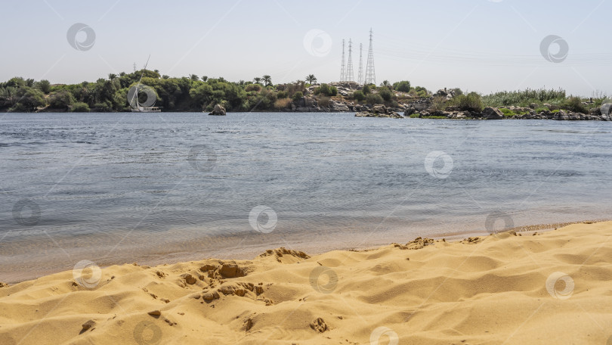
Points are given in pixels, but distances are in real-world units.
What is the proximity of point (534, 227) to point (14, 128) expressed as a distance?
144ft

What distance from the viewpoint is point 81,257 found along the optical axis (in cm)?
617

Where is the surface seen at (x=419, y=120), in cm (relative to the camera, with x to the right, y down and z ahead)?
(1530, -696, 5534)

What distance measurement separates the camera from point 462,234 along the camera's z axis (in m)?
7.25

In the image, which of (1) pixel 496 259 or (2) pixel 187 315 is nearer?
(2) pixel 187 315

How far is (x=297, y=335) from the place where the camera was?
3297 mm

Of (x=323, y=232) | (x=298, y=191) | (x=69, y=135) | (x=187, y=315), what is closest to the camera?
(x=187, y=315)

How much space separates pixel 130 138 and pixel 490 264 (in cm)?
2900

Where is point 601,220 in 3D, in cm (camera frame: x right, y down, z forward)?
(567, 92, 790)

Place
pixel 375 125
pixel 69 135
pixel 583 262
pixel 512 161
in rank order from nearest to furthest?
pixel 583 262 → pixel 512 161 → pixel 69 135 → pixel 375 125

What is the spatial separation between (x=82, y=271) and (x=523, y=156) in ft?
61.2

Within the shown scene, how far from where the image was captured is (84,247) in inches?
260

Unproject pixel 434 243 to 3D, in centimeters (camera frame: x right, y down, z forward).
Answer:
(197, 109, 629)

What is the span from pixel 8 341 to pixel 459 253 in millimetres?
4781

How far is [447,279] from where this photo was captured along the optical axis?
4270 mm

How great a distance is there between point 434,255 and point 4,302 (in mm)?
4719

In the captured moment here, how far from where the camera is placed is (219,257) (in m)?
6.17

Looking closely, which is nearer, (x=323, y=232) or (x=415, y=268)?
(x=415, y=268)

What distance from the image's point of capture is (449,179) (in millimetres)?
12977

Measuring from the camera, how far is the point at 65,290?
442cm

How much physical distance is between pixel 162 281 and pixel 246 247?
213cm

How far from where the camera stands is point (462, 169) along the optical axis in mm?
15039

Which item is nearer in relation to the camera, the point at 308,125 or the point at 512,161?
the point at 512,161
